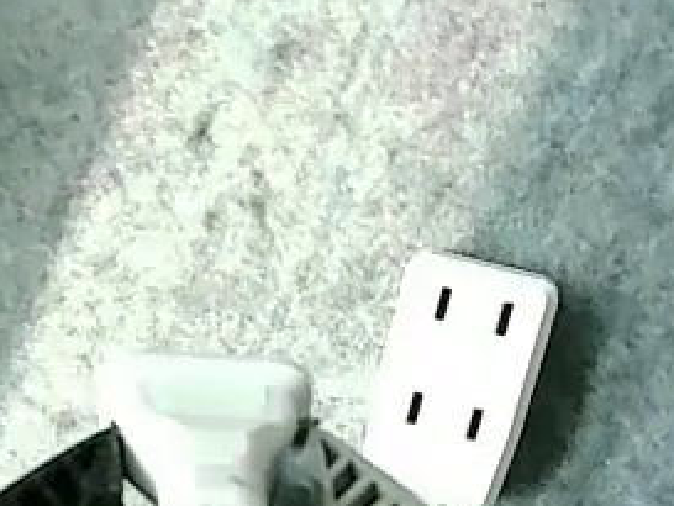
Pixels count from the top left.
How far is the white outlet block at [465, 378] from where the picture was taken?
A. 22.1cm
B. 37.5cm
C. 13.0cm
A
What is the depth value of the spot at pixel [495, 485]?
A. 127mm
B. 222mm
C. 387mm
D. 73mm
B
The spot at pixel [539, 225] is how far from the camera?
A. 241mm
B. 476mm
A
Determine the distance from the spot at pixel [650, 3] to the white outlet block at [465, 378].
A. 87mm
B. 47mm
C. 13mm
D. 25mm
A
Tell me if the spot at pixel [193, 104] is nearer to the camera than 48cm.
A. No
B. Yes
B
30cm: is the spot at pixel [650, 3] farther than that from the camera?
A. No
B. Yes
A
